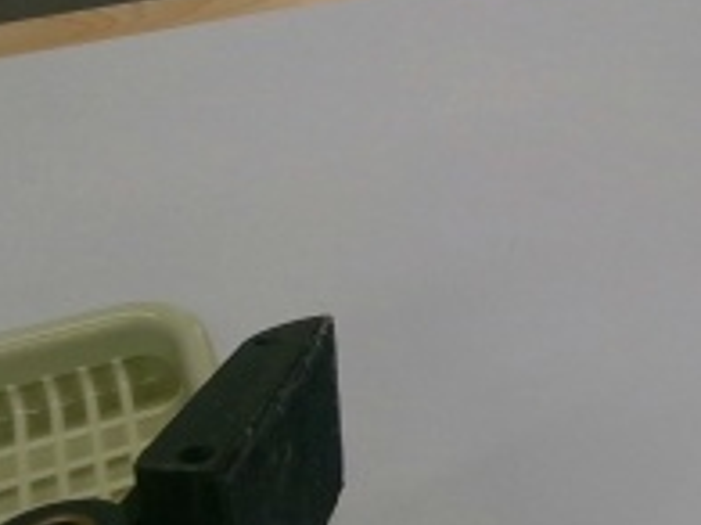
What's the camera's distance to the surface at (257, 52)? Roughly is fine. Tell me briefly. Close to 38cm.
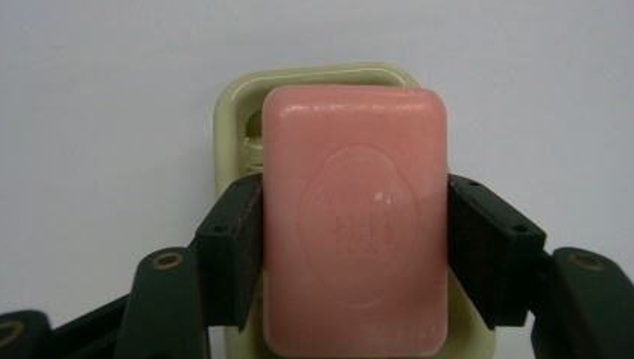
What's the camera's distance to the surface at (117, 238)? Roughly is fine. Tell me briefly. Close to 14cm.
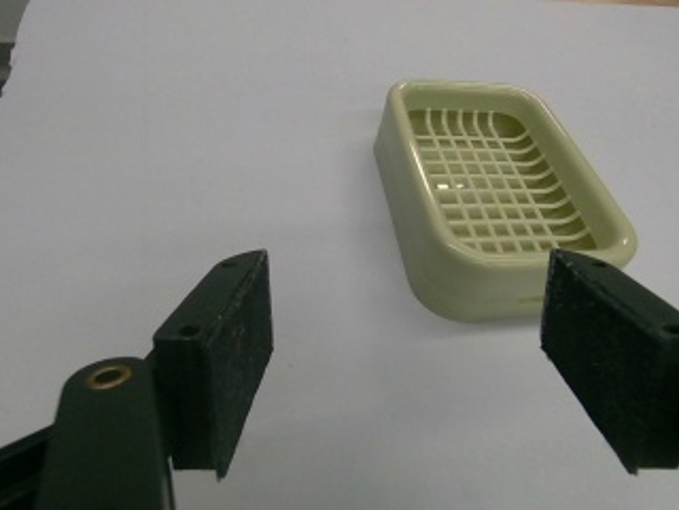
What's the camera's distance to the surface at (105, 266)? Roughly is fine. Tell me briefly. Close to 18cm.
